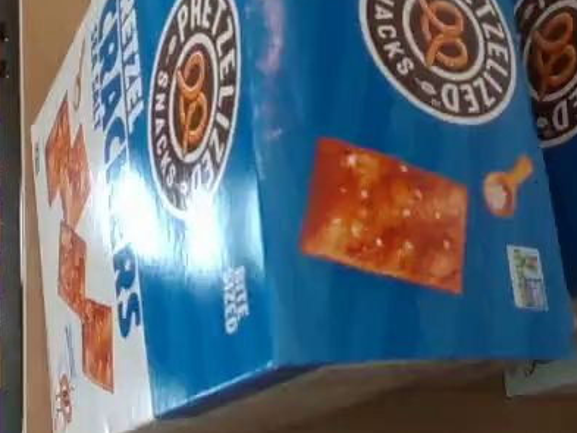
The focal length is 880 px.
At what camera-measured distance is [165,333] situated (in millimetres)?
217

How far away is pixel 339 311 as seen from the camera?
16.3 centimetres

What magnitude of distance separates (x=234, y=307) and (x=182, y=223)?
0.038 m

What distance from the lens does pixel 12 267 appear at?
0.394 m

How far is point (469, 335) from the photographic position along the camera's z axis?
0.171m

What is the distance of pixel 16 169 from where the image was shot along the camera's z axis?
0.401 meters

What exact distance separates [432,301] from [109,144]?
0.129 meters

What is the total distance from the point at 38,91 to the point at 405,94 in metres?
0.245

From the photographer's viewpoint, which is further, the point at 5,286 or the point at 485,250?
the point at 5,286

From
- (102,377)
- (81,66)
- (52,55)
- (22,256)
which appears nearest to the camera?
(102,377)

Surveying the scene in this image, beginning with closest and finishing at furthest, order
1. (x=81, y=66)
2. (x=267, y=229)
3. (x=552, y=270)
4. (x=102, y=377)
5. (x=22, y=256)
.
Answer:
1. (x=267, y=229)
2. (x=552, y=270)
3. (x=102, y=377)
4. (x=81, y=66)
5. (x=22, y=256)

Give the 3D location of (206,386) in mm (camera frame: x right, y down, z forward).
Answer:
(-18, 37, 190)

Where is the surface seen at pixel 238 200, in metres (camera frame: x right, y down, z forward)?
(-0.010, -0.003, 0.181)

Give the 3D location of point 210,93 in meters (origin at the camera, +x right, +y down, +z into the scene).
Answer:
(-0.017, -0.028, 0.200)

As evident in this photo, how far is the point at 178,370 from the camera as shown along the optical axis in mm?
207

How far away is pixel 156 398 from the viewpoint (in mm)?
222

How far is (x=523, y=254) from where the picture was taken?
0.607 ft

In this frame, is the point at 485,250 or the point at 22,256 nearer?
the point at 485,250

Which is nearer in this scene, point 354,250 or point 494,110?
point 354,250

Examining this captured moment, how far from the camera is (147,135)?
0.235m

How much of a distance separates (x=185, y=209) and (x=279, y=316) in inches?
2.22

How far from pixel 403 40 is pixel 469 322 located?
60mm

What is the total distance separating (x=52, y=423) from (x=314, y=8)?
0.735ft
